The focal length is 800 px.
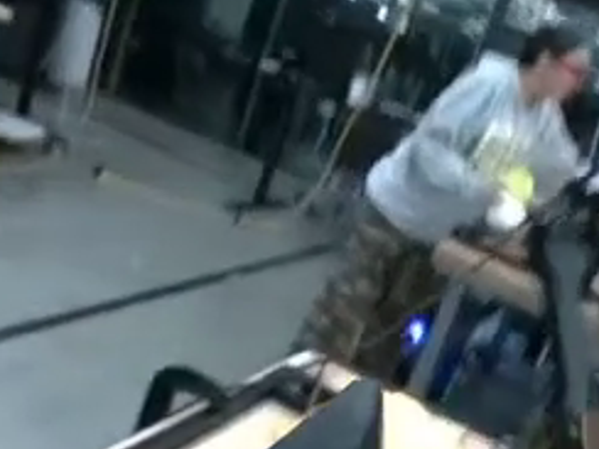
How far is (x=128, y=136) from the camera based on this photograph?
5840 millimetres

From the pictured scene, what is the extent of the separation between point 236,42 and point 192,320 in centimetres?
260.8

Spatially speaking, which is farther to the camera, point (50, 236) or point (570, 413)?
point (50, 236)

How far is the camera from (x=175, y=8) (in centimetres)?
563.4

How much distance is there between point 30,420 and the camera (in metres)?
2.379

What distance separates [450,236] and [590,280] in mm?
1433

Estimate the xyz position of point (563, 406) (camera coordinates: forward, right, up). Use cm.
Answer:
(90.6, 31.5, -21.6)

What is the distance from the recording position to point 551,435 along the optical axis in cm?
92.0

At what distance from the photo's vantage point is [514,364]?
3.613 meters

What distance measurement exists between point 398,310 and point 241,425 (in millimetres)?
1712

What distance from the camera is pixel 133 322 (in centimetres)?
321.5

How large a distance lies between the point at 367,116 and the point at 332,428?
201.18 inches

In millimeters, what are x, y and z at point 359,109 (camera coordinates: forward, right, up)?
(5122, 399, 730)

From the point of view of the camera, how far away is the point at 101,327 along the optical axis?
3086mm

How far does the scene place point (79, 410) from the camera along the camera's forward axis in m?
2.494

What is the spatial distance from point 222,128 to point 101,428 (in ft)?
11.208

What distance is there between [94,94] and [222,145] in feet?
2.981

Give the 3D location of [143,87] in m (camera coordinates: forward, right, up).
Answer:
(5.820, -1.061, 0.951)

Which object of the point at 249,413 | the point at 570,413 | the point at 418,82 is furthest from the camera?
the point at 418,82

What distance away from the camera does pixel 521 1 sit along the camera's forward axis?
4635mm

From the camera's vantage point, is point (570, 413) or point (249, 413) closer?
point (570, 413)

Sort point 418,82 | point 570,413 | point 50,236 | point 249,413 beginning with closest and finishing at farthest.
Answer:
point 570,413 < point 249,413 < point 50,236 < point 418,82
